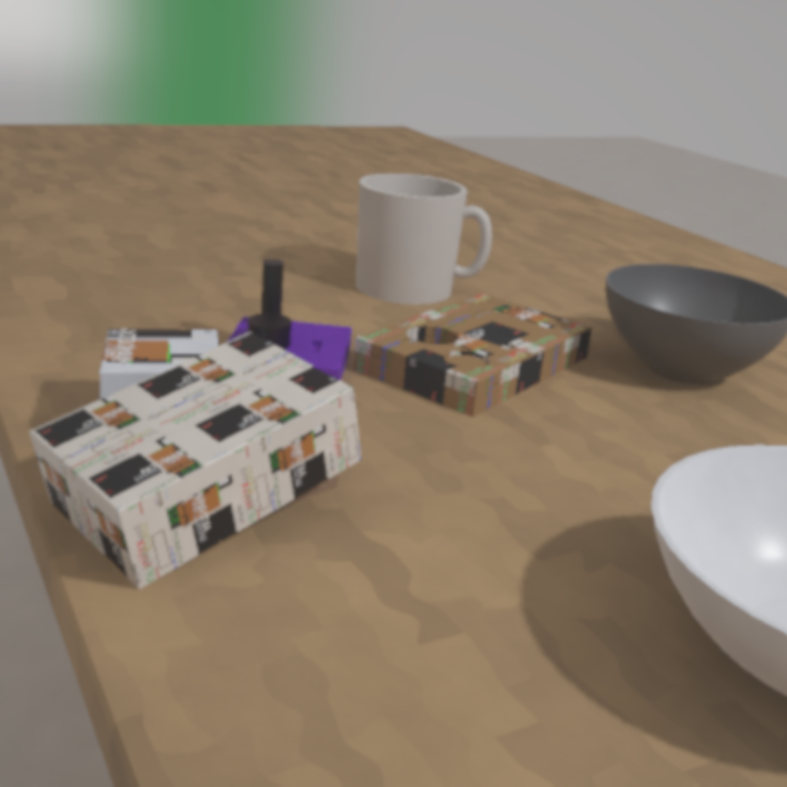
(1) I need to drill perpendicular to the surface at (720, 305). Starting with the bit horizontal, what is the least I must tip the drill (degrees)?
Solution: Approximately 27 degrees
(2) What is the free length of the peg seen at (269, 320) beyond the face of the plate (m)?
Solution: Approximately 0.017 m
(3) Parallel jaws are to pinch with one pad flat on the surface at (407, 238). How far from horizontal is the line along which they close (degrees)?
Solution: Approximately 3 degrees
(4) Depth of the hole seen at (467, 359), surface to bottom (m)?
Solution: Approximately 0.004 m
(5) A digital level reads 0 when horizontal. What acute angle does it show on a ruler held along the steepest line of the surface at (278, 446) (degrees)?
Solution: Approximately 90 degrees
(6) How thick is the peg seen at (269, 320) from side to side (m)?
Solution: Approximately 0.031 m
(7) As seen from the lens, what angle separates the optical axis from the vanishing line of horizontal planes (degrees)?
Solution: Approximately 24 degrees
